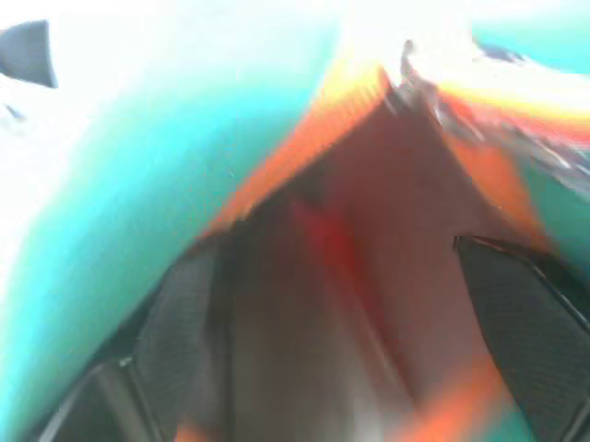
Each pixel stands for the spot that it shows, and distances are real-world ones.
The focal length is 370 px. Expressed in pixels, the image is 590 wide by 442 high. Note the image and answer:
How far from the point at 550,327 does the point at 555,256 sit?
0.01 meters

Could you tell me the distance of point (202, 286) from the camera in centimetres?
7.4

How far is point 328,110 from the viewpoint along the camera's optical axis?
6.5 cm

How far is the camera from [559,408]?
0.205ft

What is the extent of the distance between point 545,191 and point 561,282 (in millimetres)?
16

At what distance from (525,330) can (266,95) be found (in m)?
0.07

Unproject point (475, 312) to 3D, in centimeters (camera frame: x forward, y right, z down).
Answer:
(8.7, 4.4, 2.2)

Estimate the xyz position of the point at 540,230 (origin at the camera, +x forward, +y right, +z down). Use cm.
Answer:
(7.2, 4.9, 0.2)

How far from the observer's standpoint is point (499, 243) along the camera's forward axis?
0.271ft

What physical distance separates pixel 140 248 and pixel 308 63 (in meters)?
0.04

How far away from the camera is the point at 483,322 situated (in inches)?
3.35

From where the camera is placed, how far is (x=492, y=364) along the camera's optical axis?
9.0cm

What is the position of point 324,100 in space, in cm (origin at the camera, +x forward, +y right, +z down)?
(6.4, 0.5, -2.2)

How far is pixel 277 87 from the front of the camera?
63 millimetres

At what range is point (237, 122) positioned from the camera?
6.2 centimetres

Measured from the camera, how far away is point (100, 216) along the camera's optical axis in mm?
58

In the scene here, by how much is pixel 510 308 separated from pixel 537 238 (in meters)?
0.01

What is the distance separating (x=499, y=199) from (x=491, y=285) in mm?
19
